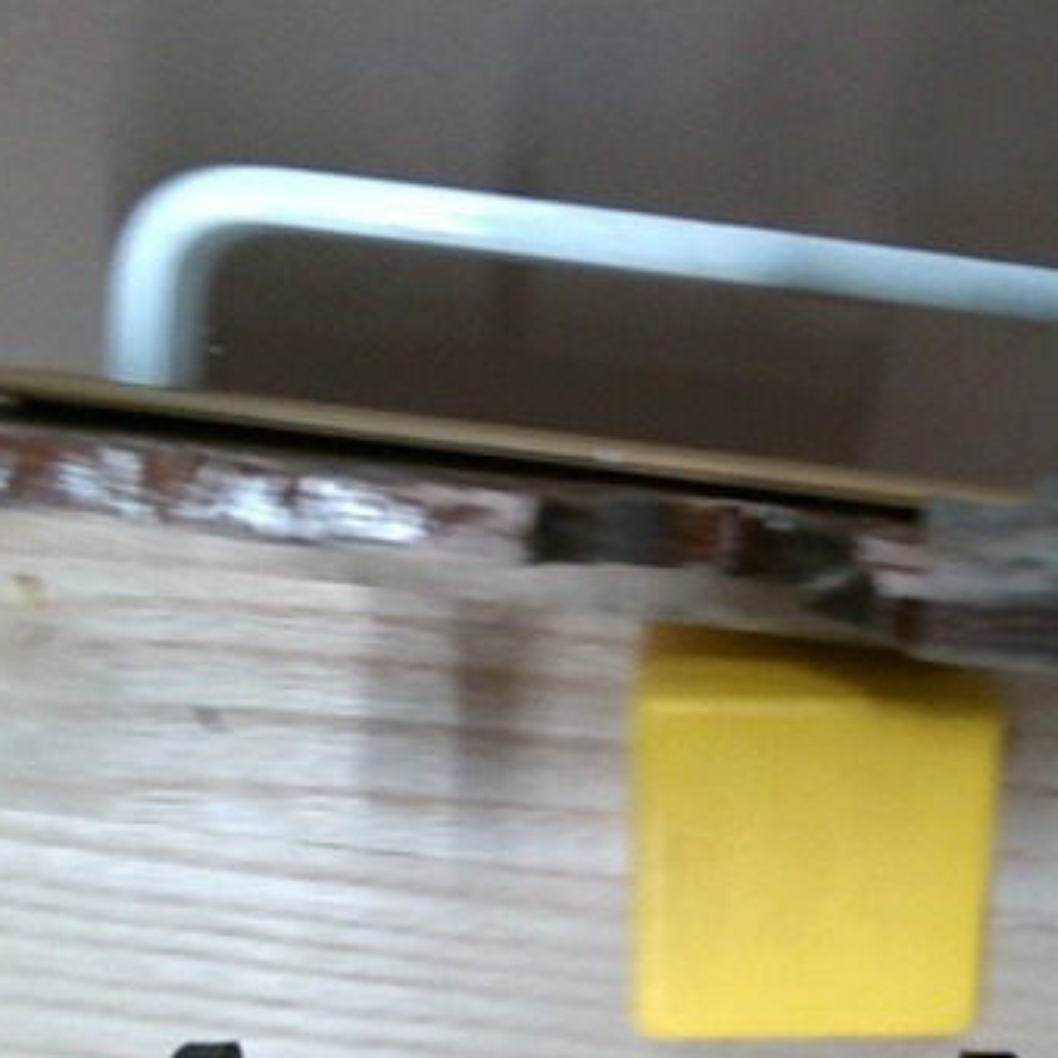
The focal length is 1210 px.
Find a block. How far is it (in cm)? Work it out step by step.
Position in the image: (806, 837)
Edges: (632, 828), (990, 861)
Apparent size = sqrt((990 - 632)^2 + (861 - 828)^2) = 360 px
Real size ≈ 4.9 cm
Distance = focal length * real size / apparent size = 1210 * 4.9 / 360 = 16.5 cm
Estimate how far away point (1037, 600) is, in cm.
13.5
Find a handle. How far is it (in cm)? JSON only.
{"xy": [719, 251], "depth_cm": 15.9}
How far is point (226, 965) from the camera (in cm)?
22.2
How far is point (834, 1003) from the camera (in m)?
0.17
